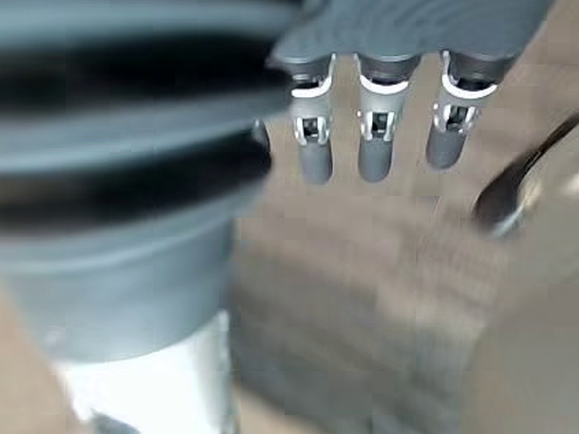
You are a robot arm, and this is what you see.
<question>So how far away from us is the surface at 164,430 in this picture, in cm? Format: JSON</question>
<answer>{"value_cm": 10.2}</answer>
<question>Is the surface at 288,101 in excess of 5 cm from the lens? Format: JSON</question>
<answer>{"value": true}</answer>
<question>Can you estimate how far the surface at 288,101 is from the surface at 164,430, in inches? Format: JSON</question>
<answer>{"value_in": 3.3}</answer>
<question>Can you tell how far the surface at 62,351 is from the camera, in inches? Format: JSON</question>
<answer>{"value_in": 3.2}</answer>
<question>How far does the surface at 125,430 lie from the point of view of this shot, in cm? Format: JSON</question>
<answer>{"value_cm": 10.0}</answer>
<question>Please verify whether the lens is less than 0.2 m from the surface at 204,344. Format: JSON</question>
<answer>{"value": true}</answer>
